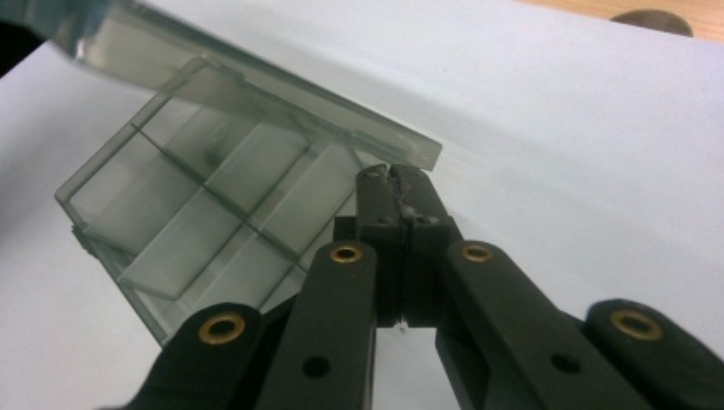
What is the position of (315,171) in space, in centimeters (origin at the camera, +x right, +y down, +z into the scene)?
(-2.3, -1.6, 18.4)

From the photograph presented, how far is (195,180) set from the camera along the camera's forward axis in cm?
24.7

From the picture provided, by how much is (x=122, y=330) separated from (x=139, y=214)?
70 mm

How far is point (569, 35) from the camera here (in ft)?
0.732

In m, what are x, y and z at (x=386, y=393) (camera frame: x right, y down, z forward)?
(0.011, 0.084, 0.164)

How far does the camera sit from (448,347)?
0.078 metres

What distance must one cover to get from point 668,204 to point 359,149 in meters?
0.145

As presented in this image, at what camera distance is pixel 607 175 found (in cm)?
17.8

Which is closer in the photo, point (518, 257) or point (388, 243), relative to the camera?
point (388, 243)

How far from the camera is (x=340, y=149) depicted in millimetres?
190

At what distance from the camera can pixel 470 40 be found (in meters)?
0.245

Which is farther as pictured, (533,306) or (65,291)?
(65,291)

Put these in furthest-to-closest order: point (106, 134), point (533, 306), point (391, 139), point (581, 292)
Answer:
point (106, 134) → point (391, 139) → point (581, 292) → point (533, 306)

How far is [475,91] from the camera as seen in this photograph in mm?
225

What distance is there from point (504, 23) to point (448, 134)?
0.093 meters

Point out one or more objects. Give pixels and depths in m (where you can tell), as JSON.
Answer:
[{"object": "lid", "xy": [282, 96]}, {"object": "box", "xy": [195, 212], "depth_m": 0.200}]

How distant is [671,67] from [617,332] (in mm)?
206

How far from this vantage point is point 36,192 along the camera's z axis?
31.1cm
